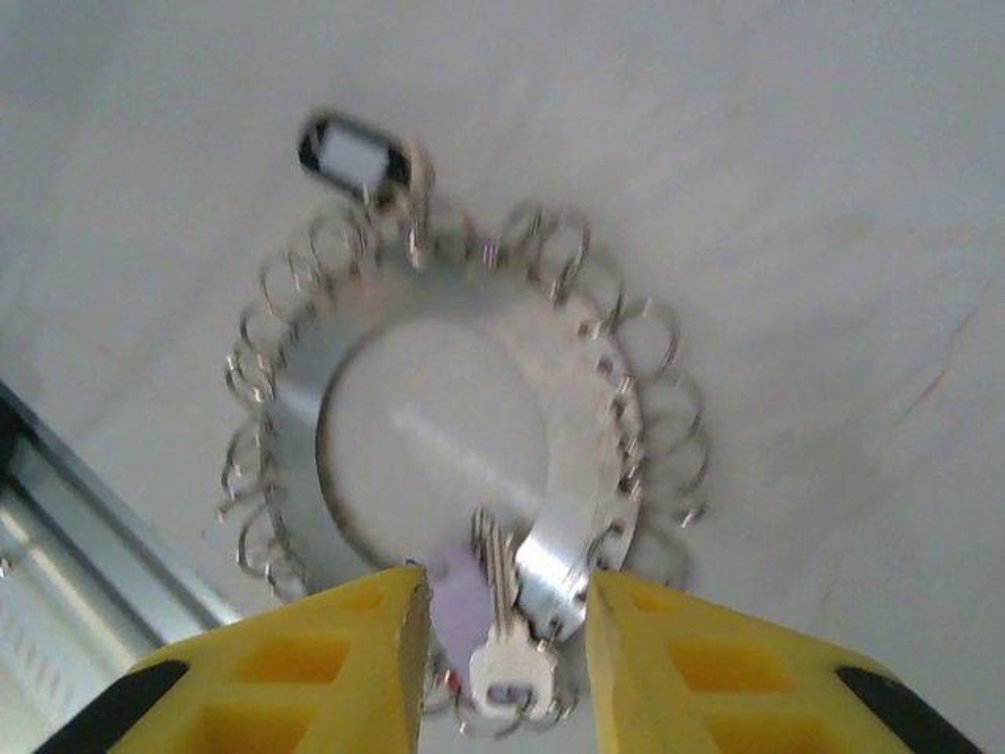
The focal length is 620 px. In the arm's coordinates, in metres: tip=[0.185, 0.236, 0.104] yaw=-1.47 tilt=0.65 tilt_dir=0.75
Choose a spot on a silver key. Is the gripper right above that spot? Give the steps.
Silver key: pixel (512, 657)
Spot straight below the gripper: (636, 508)
Offset right in the picture ≈ -0.036 m
Offset up in the picture ≈ -0.047 m
Picture right, in the arm's axes = (cos(yaw), sin(yaw)) = (cos(-1.47), sin(-1.47)) = (0.101, -0.995)
Picture up, in the arm's axes = (-sin(yaw), cos(yaw)) = (0.995, 0.101)
Move = offset right · picture right + offset up · picture up = -0.036 · (0.101, -0.995) + (-0.047) · (0.995, 0.101) = (-0.050, 0.031) m
Goal = tip + move = (0.185, 0.236) + (-0.050, 0.031) = (0.135, 0.267) m
Length of the move = √((-0.050)² + 0.031²) = 0.059 m
Lined up (within 0.02 m)? 0.059 ≥ 0.02, so no
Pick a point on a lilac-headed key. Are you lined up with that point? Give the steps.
Lilac-headed key: pixel (460, 610)
Spot straight below the gripper: (636, 508)
Offset right in the picture ≈ -0.052 m
Offset up in the picture ≈ -0.034 m
Picture right, in the arm's axes = (cos(yaw), sin(yaw)) = (cos(-1.47), sin(-1.47)) = (0.101, -0.995)
Picture up, in the arm's axes = (-sin(yaw), cos(yaw)) = (0.995, 0.101)
Move = offset right · picture right + offset up · picture up = -0.052 · (0.101, -0.995) + (-0.034) · (0.995, 0.101) = (-0.039, 0.048) m
Goal = tip + move = (0.185, 0.236) + (-0.039, 0.048) = (0.146, 0.284) m
Length of the move = √((-0.039)² + 0.048²) = 0.062 m
Lined up (within 0.02 m)? 0.062 ≥ 0.02, so no
